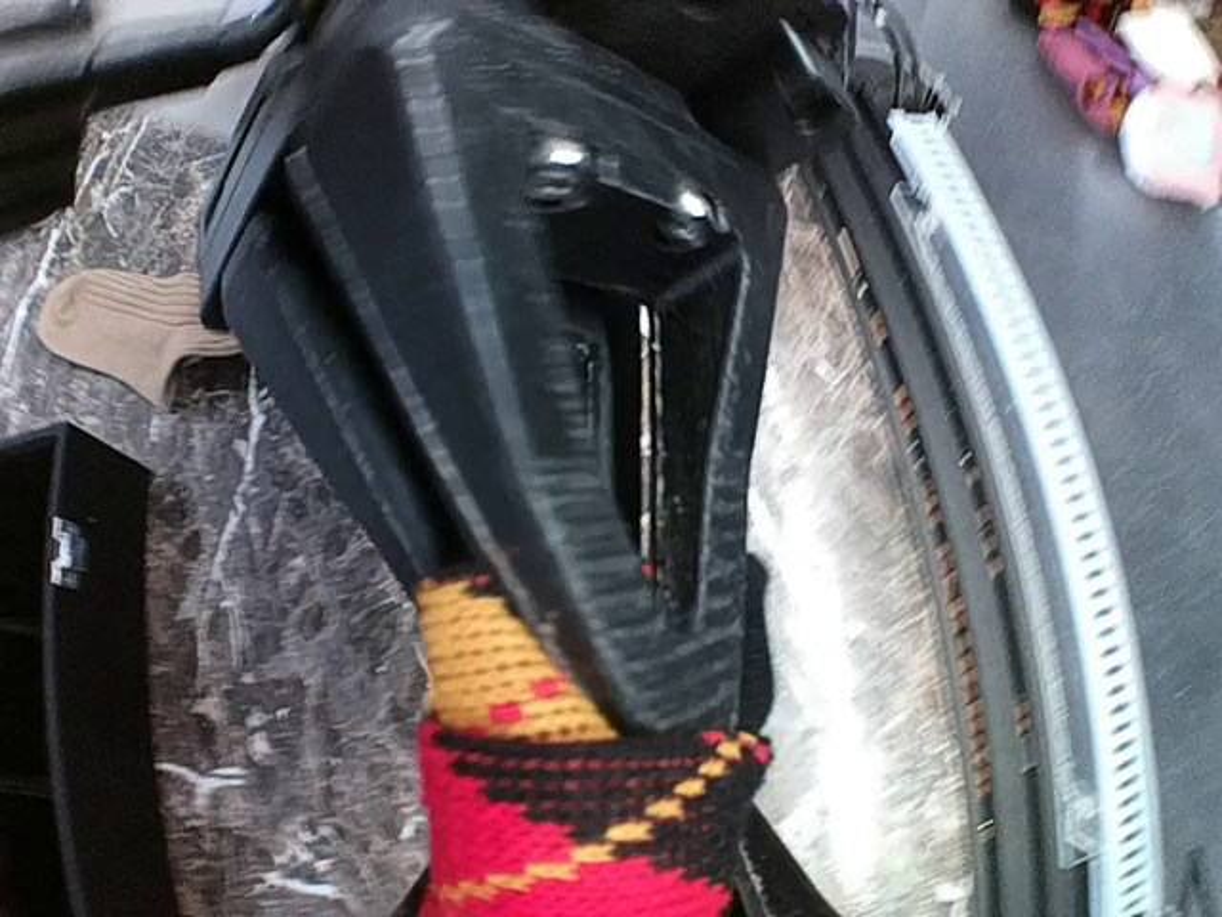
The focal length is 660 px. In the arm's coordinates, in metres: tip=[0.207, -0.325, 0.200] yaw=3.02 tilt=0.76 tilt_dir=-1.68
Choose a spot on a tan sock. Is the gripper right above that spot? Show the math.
Tan sock: at (125, 325)
Where the gripper would land: (611, 808)
Offset right in the picture: about -0.307 m
Offset up in the picture: about 0.220 m
Picture right, in the arm's axes = (cos(yaw), sin(yaw)) = (cos(3.02), sin(3.02)) = (-0.993, 0.121)
Picture up, in the arm's axes = (-sin(yaw), cos(yaw)) = (-0.121, -0.993)
Move = offset right * picture right + offset up * picture up = -0.307 * (-0.993, 0.121) + 0.220 * (-0.121, -0.993) = (0.278, -0.256) m
Goal = tip + move = (0.207, -0.325) + (0.278, -0.256) = (0.485, -0.581) m
Distance to move = sqrt(0.278^2 + (-0.256)^2) = 0.378 m
Lined up (within 0.02 m)? 0.378 >= 0.02, so no
